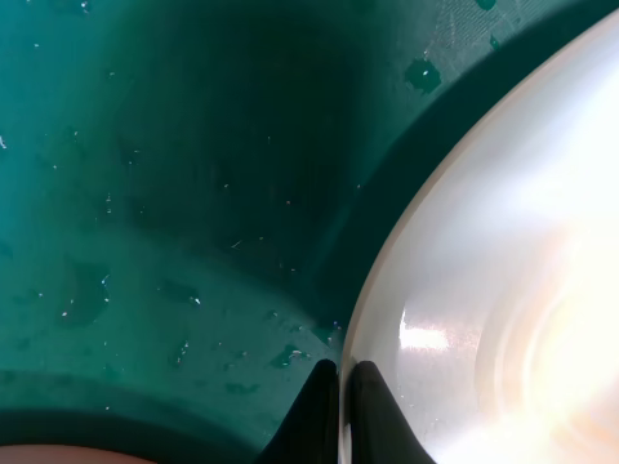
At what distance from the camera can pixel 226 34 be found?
0.084 meters

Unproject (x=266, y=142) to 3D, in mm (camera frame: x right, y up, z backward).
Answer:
(-9, 19, -91)

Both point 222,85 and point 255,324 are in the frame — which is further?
point 255,324

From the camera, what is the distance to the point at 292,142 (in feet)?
0.298

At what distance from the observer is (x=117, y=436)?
0.131 meters

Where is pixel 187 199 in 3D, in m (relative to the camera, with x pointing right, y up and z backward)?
(-0.028, 0.008, -0.099)

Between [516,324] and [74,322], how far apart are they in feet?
0.376

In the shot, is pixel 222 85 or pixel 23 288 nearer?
pixel 222 85

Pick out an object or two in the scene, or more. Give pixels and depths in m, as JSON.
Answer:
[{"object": "pale blue plate", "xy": [550, 259], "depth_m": 0.092}, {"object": "turquoise tray", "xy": [125, 193], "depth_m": 0.100}]

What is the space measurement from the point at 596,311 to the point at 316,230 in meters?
0.071

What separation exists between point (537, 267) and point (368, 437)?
59 mm

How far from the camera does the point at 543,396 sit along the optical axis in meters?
0.107

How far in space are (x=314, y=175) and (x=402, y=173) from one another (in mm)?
20

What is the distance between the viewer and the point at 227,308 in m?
0.109

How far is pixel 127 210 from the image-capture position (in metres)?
0.101

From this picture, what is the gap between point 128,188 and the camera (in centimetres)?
9.9

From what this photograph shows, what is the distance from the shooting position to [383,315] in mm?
102

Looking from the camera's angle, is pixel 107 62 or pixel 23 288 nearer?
pixel 107 62
